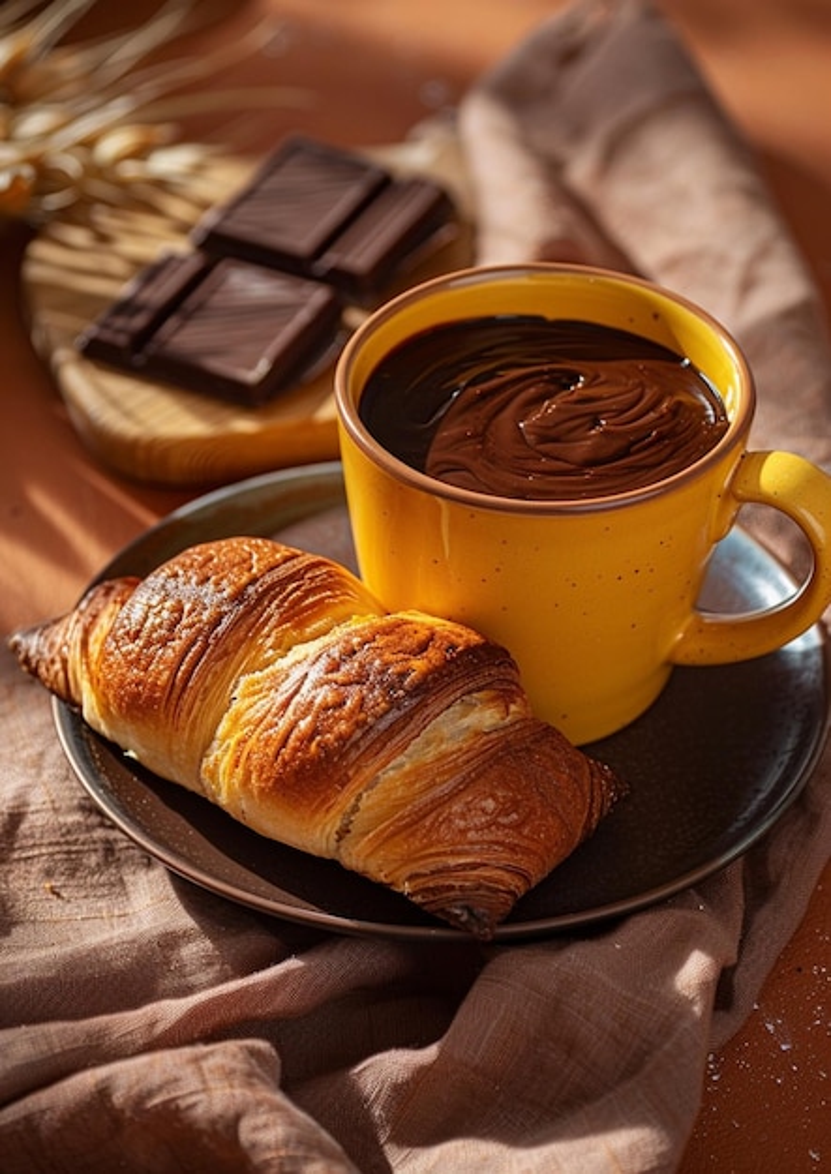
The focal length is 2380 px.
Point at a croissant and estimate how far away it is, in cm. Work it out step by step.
Position in the image: (331, 724)
Endpoints: (77, 606), (584, 837)
Apparent span = sqrt((584 - 77)^2 + (837 - 606)^2) = 557 px
Real span: about 11.0 cm
Depth = focal length * real span / apparent span = 2380 * 11.0 / 557 = 47.0 cm
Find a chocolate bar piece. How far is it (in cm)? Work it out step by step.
Position in the image: (327, 218)
Endpoints: (205, 218), (453, 220)
Apparent span = sqrt((453 - 205)^2 + (220 - 218)^2) = 248 px
Real span: about 6.7 cm
Depth = focal length * real span / apparent span = 2380 * 6.7 / 248 = 64.3 cm
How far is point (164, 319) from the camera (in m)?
0.616
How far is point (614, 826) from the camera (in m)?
0.484
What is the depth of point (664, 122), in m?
0.688
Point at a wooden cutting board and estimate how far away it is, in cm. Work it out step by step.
Position in the image: (166, 409)
Endpoints: (60, 391), (469, 218)
Apparent span = sqrt((469 - 60)^2 + (391 - 218)^2) = 444 px
Real span: about 11.3 cm
Depth = focal length * real span / apparent span = 2380 * 11.3 / 444 = 60.6 cm
